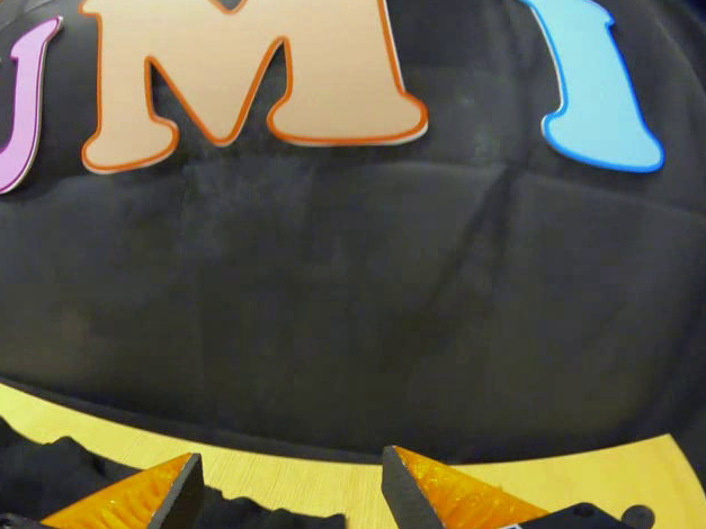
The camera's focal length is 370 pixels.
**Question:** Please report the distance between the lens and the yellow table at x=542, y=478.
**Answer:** 281 millimeters

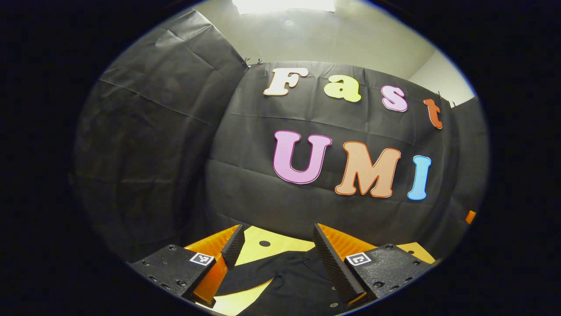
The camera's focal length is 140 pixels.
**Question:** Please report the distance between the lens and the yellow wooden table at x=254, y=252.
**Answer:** 448 millimeters

